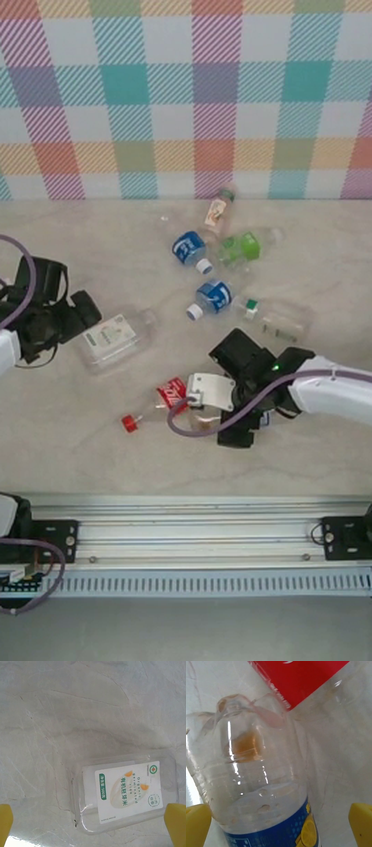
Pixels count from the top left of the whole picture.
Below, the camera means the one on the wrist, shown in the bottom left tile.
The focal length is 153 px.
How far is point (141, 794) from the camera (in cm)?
18.3
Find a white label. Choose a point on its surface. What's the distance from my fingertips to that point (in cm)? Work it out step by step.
Where the fingertips would meet: at (88, 811), depth: about 9.3 cm
White label: at (128, 793), depth: about 17.8 cm
Ahead = object depth - fingertip depth = 17.8 - 9.3 = 8.5 cm
Right of the fingertips: about 4.7 cm
Down from the fingertips: about 1.0 cm
Total distance = sqrt(ahead^2 + right^2 + down^2) = sqrt(8.5^2 + 4.7^2 + 1.0^2) = 9.8 cm
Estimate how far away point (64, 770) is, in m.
0.208
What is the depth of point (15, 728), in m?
0.191
